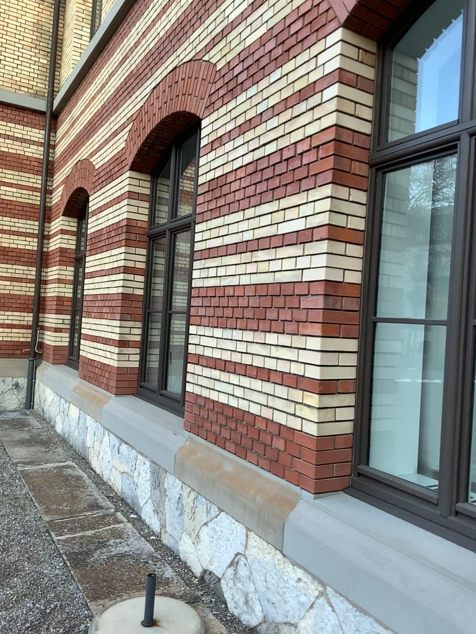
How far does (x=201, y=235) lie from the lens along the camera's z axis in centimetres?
379

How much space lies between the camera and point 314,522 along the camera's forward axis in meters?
2.44

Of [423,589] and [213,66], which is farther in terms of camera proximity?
[213,66]

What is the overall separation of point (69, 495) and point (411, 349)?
3.21m

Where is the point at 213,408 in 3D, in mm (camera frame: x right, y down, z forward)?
(-162, 671, 3572)

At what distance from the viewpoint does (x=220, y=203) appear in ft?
11.8

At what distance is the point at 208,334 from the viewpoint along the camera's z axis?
3650 mm

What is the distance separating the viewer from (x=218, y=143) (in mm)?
3711

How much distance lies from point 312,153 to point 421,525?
1858 mm

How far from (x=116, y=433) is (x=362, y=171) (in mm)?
3303

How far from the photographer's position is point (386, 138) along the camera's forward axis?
2877mm

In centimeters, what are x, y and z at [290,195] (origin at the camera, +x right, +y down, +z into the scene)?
(29, -63, 290)

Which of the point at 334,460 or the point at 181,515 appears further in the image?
the point at 181,515

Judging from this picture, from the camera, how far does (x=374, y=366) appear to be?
2.90 m

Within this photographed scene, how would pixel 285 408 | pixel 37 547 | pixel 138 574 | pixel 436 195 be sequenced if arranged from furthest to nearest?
pixel 37 547 > pixel 138 574 > pixel 436 195 > pixel 285 408

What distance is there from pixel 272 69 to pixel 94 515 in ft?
11.6

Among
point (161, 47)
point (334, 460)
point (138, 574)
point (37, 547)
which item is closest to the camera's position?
point (334, 460)

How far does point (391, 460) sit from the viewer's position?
297 cm

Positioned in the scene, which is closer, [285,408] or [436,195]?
[285,408]

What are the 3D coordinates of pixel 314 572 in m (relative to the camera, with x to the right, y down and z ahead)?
(0.35, 1.19, 2.39)

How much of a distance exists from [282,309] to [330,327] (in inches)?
13.6

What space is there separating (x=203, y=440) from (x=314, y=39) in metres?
2.61

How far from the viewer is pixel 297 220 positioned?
9.30 ft
